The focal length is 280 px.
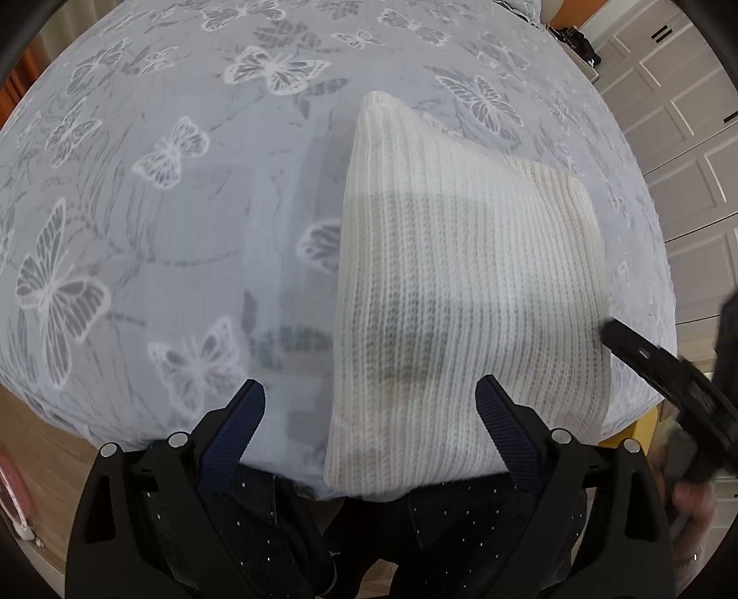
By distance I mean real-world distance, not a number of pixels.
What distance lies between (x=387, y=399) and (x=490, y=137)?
295mm

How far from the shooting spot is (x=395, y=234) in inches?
5.55

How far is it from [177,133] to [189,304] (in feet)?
0.48

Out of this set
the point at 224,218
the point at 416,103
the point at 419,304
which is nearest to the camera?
the point at 419,304

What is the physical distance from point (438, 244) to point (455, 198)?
0.03 meters

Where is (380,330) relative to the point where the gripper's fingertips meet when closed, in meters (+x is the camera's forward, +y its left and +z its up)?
(0.006, -0.008, 0.023)

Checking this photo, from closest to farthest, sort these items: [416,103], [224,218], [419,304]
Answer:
1. [419,304]
2. [224,218]
3. [416,103]

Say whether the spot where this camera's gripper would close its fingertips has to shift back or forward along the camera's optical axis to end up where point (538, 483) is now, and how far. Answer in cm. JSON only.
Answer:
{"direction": "back", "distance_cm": 7.4}

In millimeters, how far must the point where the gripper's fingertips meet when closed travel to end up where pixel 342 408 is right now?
21

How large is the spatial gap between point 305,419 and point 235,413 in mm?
89

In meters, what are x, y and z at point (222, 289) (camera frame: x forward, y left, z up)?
(0.163, 0.091, 0.012)

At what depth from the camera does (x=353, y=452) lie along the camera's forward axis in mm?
133

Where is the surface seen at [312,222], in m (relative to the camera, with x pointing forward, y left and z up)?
(0.187, 0.037, 0.059)

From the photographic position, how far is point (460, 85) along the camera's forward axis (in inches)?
10.12

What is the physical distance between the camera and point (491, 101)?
0.27 meters

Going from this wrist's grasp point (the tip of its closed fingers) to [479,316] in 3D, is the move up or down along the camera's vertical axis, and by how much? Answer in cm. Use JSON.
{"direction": "up", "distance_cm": 3.0}

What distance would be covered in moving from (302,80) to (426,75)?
15.1cm

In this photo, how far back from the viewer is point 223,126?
0.570ft

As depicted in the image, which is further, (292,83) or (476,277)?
(292,83)

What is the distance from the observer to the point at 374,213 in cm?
14.4

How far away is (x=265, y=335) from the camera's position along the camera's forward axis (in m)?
0.17

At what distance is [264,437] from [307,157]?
203mm

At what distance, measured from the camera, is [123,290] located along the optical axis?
5.49 inches

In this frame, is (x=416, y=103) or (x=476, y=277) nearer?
(x=476, y=277)

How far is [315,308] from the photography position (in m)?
0.18

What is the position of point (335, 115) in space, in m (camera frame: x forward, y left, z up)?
(0.204, 0.026, 0.168)
